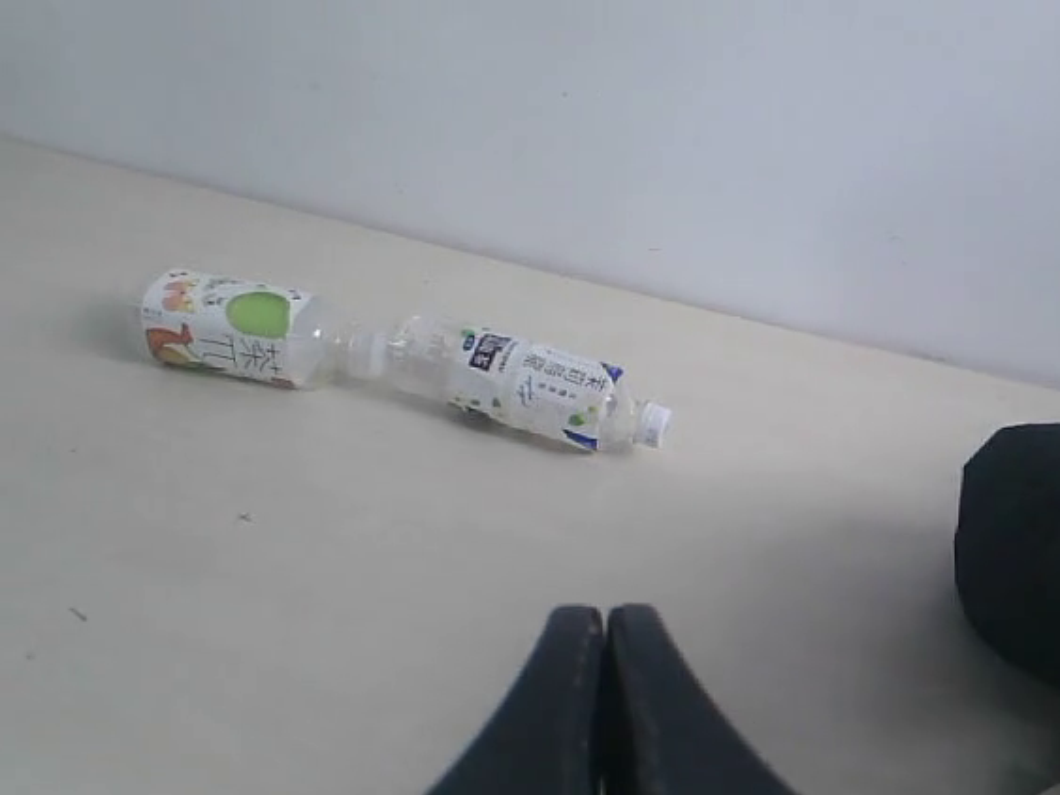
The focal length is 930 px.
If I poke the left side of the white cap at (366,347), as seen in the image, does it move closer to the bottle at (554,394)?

Yes

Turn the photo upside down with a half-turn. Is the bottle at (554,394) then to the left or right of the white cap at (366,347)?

Left

